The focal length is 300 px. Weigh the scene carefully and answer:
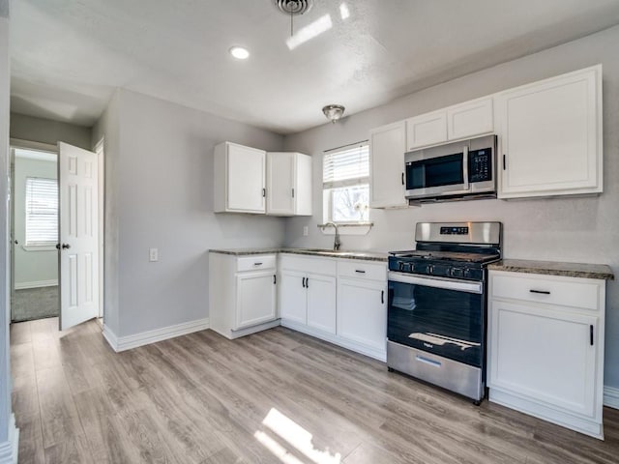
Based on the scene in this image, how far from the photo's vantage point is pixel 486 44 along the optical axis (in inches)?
85.7

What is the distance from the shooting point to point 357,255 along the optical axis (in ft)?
8.98

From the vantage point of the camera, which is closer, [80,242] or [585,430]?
[585,430]

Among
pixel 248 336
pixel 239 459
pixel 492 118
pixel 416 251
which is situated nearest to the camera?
pixel 239 459

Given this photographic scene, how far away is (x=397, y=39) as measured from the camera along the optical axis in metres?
2.11

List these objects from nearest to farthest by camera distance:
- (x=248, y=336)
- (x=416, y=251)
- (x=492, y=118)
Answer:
(x=492, y=118), (x=416, y=251), (x=248, y=336)

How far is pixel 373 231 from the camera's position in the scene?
3291mm

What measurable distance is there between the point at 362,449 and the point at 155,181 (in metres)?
2.95

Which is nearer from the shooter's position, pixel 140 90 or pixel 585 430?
pixel 585 430

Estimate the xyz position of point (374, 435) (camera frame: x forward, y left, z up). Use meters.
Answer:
(1.70, -0.37, -1.16)

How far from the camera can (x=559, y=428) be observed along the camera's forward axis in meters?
1.75

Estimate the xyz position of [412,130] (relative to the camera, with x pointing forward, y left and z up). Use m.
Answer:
(2.67, -0.92, 0.90)

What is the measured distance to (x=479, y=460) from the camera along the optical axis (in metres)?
1.50

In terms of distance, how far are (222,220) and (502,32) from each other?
3134mm

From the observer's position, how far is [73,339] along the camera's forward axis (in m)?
3.13

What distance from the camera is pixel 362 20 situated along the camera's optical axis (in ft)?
6.32

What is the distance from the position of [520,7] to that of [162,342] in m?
3.94

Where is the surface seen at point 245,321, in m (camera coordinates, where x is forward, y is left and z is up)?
(3.19, 0.69, -0.95)

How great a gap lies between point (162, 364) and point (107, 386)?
1.37ft

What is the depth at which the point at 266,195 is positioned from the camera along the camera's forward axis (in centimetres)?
370

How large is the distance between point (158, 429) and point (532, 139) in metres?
3.04

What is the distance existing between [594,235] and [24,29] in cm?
413
